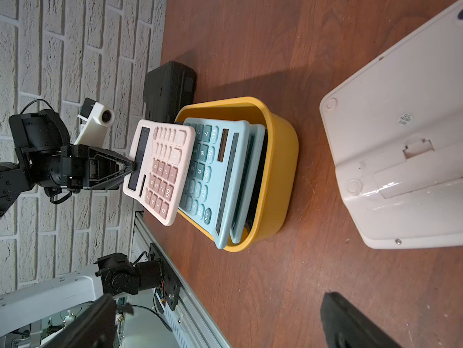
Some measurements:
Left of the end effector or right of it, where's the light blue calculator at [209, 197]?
Left.

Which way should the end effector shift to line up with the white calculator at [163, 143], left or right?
I'm going with left.

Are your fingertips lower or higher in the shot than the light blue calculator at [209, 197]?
In the shot, the fingertips appear lower than the light blue calculator at [209, 197].

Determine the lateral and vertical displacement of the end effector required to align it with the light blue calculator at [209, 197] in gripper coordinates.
Move 1.5 cm left and 3.1 cm down.

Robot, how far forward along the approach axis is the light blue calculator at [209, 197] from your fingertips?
14.8 cm forward.

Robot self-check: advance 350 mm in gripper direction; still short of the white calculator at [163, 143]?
No

